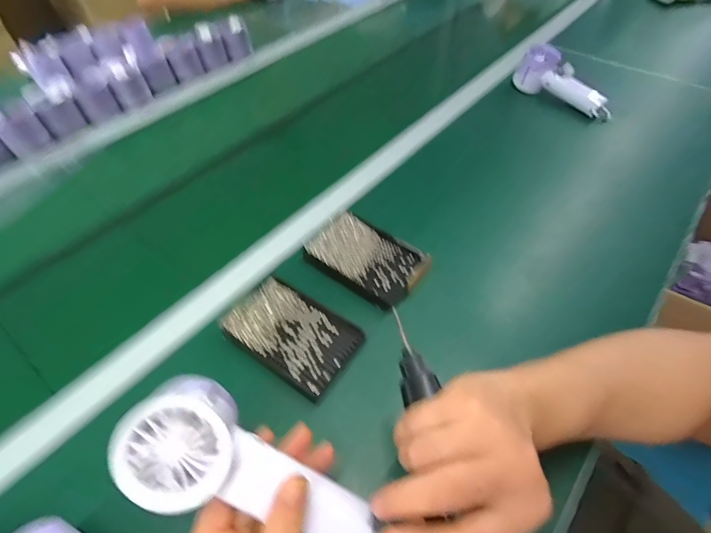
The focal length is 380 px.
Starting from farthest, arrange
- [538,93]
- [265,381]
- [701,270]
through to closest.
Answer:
[701,270] → [538,93] → [265,381]

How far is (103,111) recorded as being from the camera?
718 mm

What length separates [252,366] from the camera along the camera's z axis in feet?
1.300

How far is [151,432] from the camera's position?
8.49 inches

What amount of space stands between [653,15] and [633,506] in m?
1.293

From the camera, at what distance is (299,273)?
466mm

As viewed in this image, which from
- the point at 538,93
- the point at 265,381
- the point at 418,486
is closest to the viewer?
the point at 418,486

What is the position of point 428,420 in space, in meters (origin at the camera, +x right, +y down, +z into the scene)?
(0.047, 0.099, 0.244)

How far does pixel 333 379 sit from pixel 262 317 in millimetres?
108

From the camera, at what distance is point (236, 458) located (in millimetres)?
245

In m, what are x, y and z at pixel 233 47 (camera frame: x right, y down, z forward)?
(-0.268, -0.480, 0.851)

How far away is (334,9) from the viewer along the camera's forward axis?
1.206m

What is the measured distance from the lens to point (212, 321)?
411 millimetres

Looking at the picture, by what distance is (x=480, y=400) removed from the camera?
241 millimetres

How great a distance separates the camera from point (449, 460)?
0.219 m

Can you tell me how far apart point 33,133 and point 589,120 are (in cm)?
98.1

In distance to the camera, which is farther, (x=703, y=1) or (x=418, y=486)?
(x=703, y=1)

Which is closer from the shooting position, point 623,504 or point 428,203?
point 623,504

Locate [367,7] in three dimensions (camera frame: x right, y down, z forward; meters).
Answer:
(0.036, -0.801, 1.219)

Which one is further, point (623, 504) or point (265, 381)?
point (623, 504)

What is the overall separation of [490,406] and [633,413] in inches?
6.51

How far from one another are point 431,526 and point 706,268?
1.546m

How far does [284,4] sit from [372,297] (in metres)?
1.162
